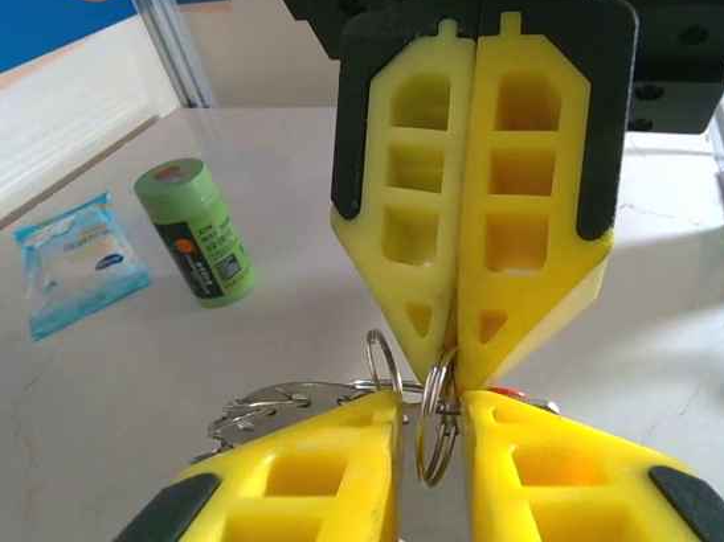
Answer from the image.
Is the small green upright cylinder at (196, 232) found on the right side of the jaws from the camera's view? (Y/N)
N

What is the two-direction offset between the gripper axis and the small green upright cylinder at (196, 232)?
left: 16.2 centimetres, down: 9.0 centimetres

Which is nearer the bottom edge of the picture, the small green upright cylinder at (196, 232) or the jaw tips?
the jaw tips

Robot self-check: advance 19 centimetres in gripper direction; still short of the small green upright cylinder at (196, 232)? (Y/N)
Y

